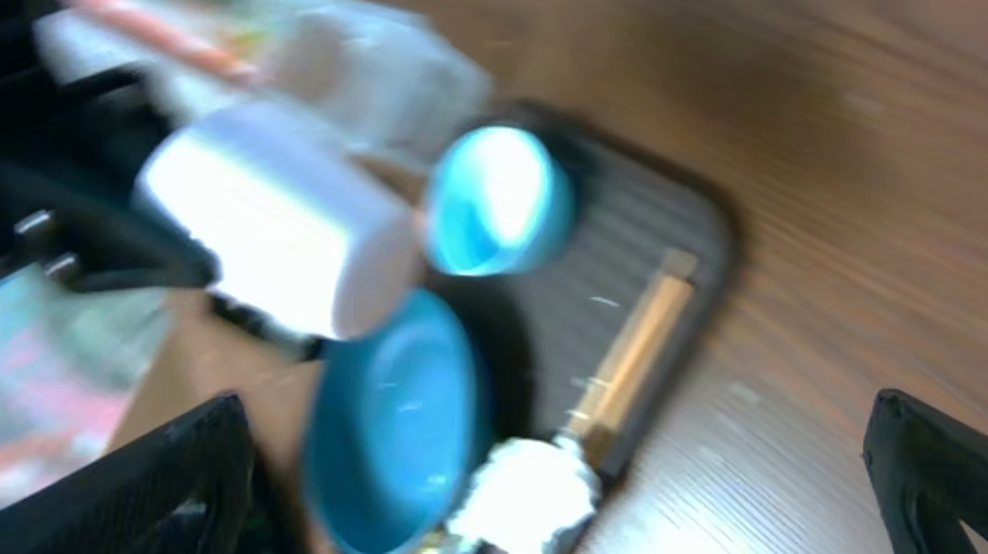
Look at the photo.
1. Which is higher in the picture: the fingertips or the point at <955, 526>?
The fingertips.
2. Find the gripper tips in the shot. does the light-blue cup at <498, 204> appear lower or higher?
Higher.
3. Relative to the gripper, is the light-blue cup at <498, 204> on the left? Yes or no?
Yes.
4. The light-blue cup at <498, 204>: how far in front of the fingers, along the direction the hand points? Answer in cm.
40 centimeters.
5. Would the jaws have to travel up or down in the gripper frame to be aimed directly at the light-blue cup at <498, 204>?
Down.
